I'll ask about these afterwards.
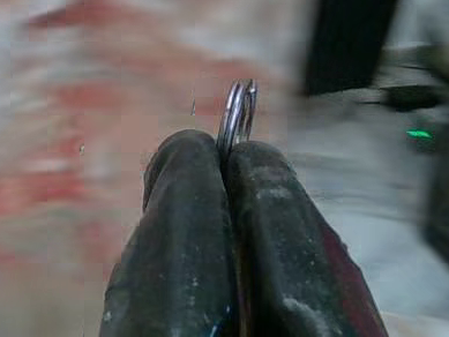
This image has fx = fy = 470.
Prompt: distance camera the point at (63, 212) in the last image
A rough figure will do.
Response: 34 cm

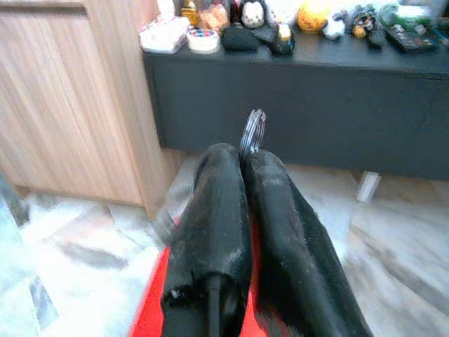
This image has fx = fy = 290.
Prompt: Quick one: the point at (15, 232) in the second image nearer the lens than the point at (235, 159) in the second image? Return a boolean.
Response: false

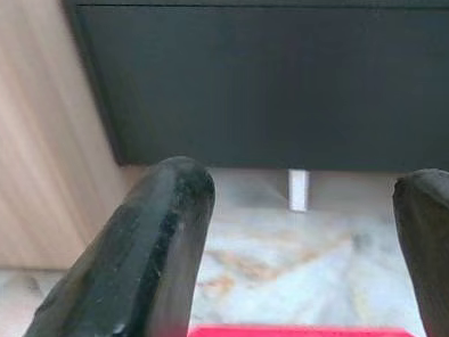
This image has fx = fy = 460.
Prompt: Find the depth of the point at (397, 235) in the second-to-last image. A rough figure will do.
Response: 97 cm

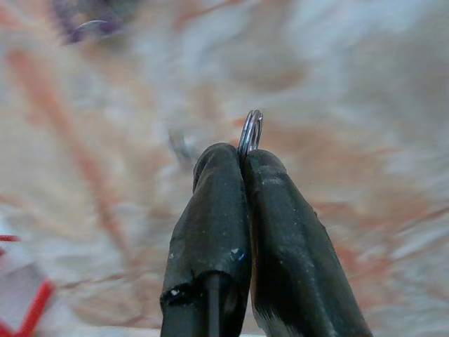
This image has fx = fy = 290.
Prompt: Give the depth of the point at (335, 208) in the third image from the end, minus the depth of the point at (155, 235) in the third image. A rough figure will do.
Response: 100 cm

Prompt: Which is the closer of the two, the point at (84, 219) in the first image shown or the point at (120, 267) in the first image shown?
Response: the point at (120, 267) in the first image shown

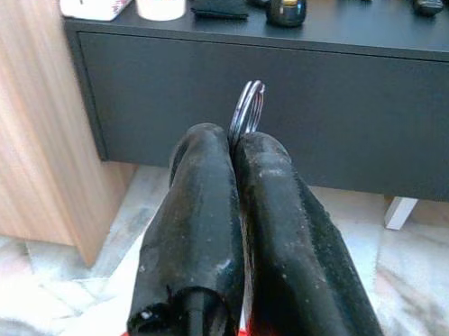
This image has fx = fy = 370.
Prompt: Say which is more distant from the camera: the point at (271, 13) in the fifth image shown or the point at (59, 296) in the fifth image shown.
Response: the point at (59, 296) in the fifth image shown

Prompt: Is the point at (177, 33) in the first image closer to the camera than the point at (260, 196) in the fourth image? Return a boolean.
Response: false

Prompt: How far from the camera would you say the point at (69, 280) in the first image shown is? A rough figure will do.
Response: 38 cm

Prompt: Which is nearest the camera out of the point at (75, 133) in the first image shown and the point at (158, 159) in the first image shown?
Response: the point at (158, 159) in the first image shown

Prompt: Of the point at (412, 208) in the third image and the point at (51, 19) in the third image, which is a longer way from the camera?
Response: the point at (51, 19) in the third image

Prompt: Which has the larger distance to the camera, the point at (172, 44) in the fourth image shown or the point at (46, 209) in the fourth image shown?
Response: the point at (46, 209) in the fourth image shown

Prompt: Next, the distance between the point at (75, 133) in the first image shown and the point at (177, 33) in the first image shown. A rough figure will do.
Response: 10 cm

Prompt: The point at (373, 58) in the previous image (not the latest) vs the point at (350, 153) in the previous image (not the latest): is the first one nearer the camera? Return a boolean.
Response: true

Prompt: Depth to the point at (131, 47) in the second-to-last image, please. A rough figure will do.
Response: 22 cm

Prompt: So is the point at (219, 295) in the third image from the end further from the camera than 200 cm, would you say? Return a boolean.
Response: false

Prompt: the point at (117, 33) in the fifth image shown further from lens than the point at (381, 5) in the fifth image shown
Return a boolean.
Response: false

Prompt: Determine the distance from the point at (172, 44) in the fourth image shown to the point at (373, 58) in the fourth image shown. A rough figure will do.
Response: 16 cm

